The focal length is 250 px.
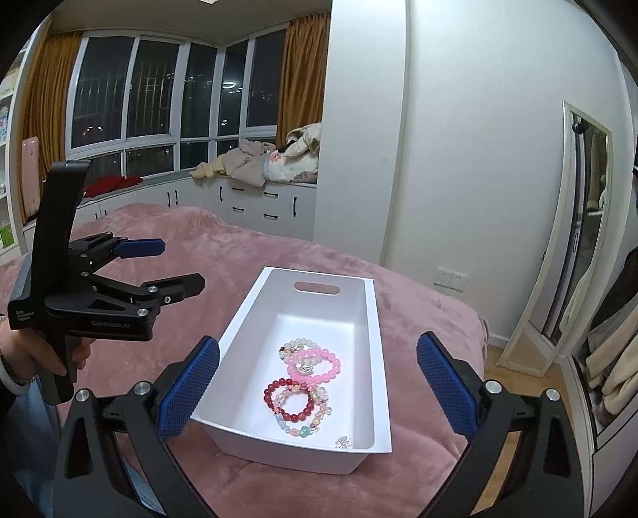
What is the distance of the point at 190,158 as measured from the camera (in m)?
2.46

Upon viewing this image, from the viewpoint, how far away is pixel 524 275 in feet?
3.04

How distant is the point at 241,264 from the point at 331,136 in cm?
79.7

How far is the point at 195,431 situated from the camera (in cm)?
22.2

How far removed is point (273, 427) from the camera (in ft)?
0.82

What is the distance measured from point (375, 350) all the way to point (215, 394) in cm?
17.7

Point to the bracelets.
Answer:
(305,376)

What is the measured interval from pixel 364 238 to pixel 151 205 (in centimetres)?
113.2

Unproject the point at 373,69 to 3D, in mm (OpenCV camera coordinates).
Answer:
(243, -870, 814)

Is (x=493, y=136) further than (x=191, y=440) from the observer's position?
Yes

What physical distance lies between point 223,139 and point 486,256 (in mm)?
2896

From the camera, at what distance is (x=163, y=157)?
2136 mm

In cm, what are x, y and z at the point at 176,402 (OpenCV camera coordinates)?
(-5.1, 4.9, 6.7)

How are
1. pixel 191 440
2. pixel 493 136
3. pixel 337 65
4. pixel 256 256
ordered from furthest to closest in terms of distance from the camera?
pixel 337 65, pixel 493 136, pixel 256 256, pixel 191 440

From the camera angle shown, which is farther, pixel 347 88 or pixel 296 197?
pixel 296 197

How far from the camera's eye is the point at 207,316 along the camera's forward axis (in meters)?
0.43

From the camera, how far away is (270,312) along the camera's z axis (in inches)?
15.86

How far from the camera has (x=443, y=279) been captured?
1.17 metres
